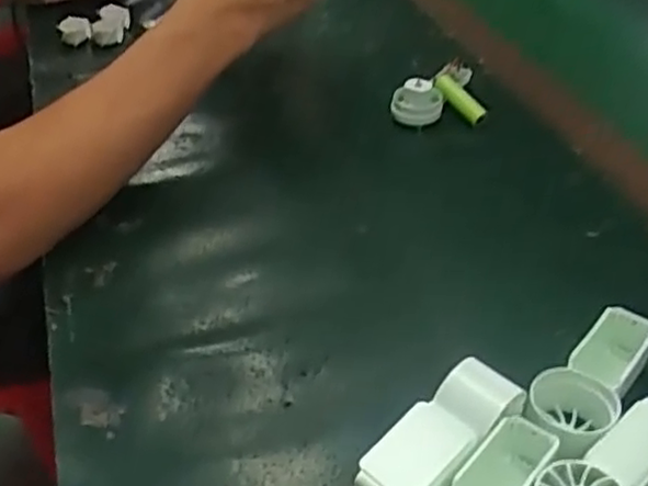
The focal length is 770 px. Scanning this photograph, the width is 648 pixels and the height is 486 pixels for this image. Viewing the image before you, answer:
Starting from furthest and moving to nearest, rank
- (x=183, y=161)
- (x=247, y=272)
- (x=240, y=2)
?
(x=183, y=161)
(x=240, y=2)
(x=247, y=272)

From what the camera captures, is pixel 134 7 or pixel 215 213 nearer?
pixel 215 213

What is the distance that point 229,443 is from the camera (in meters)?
0.400

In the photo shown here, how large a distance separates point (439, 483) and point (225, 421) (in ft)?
0.399

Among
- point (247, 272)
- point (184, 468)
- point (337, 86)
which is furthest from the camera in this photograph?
point (337, 86)

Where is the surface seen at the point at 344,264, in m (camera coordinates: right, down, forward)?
(0.013, 0.014, 0.495)

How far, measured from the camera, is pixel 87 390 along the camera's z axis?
0.417m

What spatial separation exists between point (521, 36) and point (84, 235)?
97.3 cm

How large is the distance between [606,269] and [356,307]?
0.506 feet

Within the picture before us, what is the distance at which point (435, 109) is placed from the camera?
647mm

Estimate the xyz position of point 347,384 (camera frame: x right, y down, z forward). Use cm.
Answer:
(1.2, 7.8, 42.5)

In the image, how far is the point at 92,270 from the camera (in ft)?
1.623

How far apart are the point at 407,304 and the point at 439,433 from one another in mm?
119

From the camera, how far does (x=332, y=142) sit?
2.143 feet

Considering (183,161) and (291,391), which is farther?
(183,161)

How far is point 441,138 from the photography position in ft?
2.023

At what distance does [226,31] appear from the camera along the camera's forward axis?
534 millimetres

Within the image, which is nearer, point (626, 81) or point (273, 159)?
point (273, 159)

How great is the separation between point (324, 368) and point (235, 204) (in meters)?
0.186

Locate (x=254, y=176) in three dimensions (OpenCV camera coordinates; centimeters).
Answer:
(-5.5, -5.3, 60.7)

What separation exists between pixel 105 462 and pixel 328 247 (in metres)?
0.201

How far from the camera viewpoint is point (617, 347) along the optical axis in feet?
1.422

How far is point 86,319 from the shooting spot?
0.458 metres
